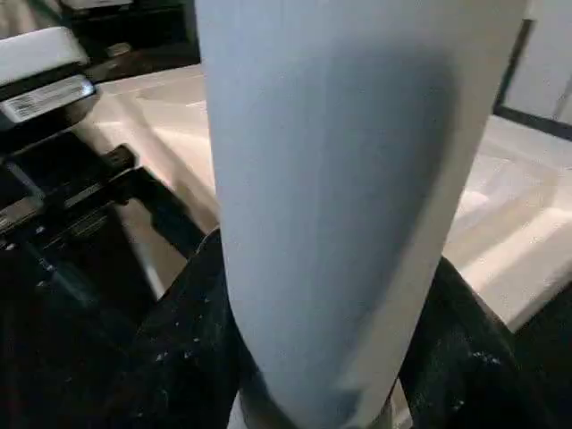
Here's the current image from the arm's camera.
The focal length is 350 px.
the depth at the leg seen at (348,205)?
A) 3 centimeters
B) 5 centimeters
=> B
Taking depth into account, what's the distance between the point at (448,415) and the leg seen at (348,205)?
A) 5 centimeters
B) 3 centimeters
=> A
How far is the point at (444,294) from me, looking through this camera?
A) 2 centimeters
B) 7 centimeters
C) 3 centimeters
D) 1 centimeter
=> B
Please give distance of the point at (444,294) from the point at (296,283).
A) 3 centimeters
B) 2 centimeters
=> A
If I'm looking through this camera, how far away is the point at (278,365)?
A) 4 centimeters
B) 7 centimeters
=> B
